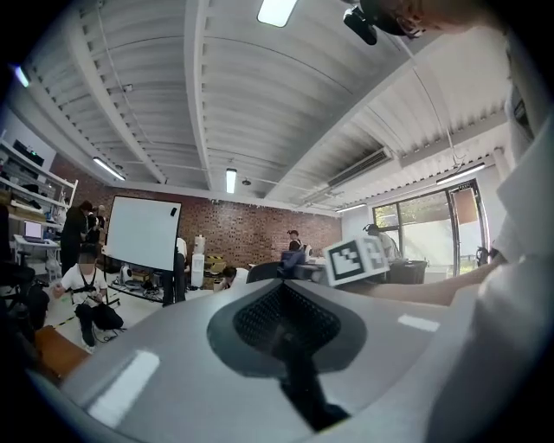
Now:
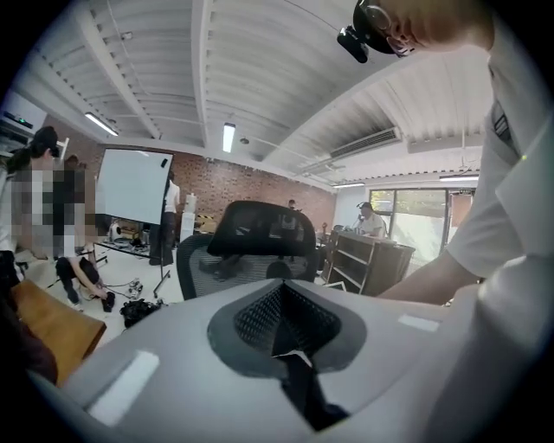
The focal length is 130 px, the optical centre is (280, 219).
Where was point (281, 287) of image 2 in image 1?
on the gripper
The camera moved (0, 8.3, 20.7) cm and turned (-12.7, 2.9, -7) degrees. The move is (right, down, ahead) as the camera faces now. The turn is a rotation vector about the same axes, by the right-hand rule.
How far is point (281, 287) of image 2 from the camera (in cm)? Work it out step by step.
Same point in image 1: it moves with the camera, so can't triangulate
Depth: about 9.8 cm
